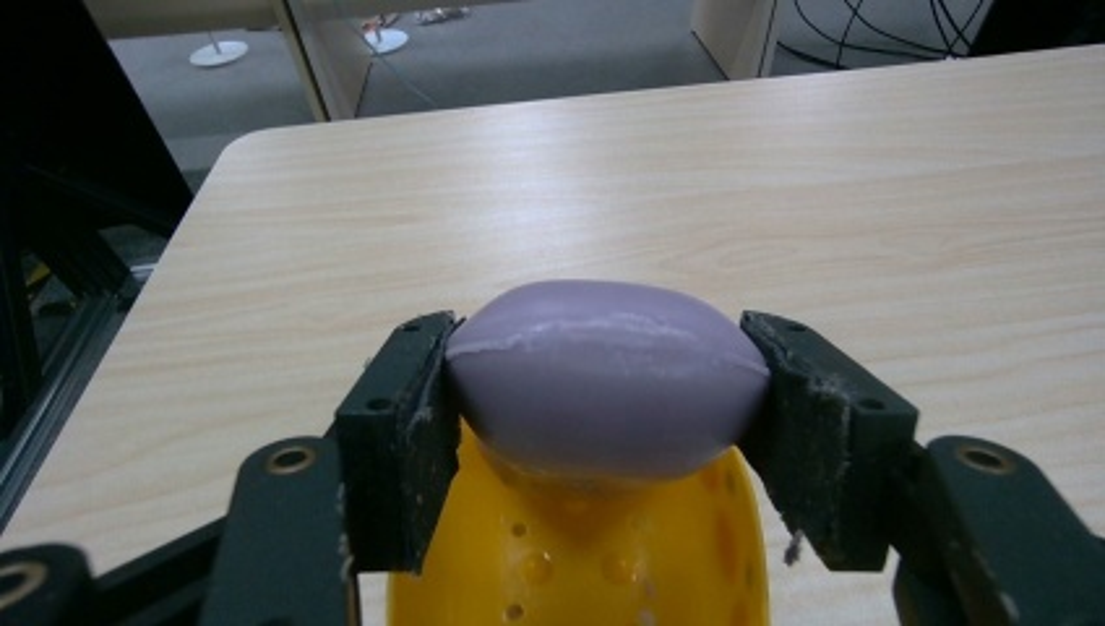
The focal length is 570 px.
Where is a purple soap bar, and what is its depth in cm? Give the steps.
Location: (608, 374)
Edge pixels: (454, 380), (767, 380)
Size in pixels = 767 - 454 = 313 px
Real size ~ 4.7 cm
Depth = focal length * real size / size in pixels = 570 * 4.7 / 313 = 8.6 cm
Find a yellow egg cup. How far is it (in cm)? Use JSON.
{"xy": [553, 554], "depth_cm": 14.0}
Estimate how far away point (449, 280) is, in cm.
25.4
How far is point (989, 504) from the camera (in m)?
0.06
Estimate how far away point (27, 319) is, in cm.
92.7
